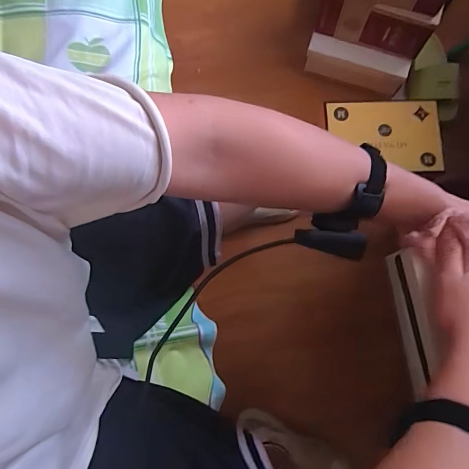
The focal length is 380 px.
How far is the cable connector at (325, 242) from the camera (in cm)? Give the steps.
Endpoints: (295, 231), (366, 249)
True size ≈ 7.5 cm
Size in the image = sqrt((366 - 295)^2 + (249 - 231)^2) = 73 px
Depth = focal length * true size / size in the image = 380 * 7.5 / 73 = 39.0 cm
